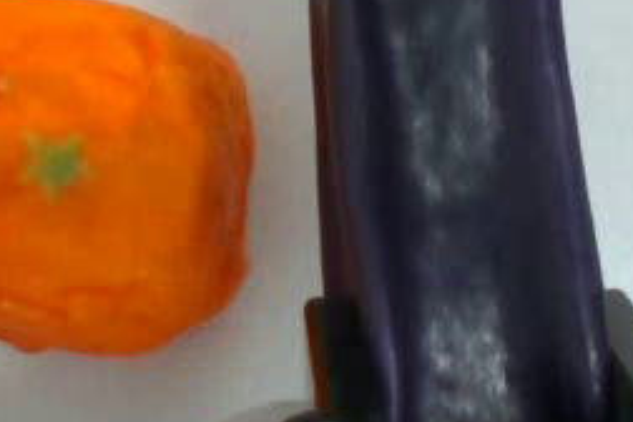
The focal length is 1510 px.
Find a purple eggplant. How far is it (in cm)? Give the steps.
Position in the image: (460, 244)
Edges: (320, 122), (570, 98)
Apparent size = √((570 - 320)² + (122 - 98)²) = 251 px
True size ≈ 3.1 cm
Depth = focal length · true size / apparent size = 1510 · 3.1 / 251 = 18.6 cm
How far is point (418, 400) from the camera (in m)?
0.176
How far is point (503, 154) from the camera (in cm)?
18.1
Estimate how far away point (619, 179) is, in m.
0.279
